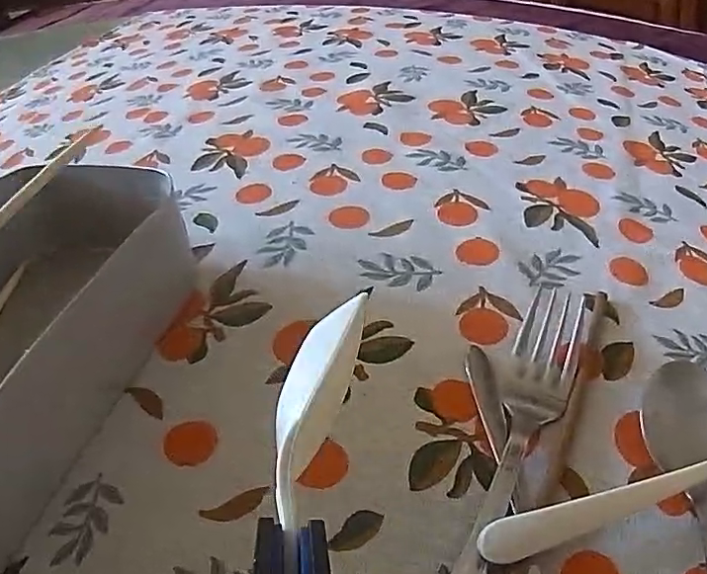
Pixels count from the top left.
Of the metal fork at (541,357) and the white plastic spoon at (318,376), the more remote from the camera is the metal fork.
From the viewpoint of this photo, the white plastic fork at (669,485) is 17.8 cm away.
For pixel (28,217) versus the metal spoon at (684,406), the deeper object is pixel (28,217).
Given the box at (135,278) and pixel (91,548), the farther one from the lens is the box at (135,278).
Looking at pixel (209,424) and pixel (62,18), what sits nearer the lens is pixel (209,424).
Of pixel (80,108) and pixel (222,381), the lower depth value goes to pixel (222,381).
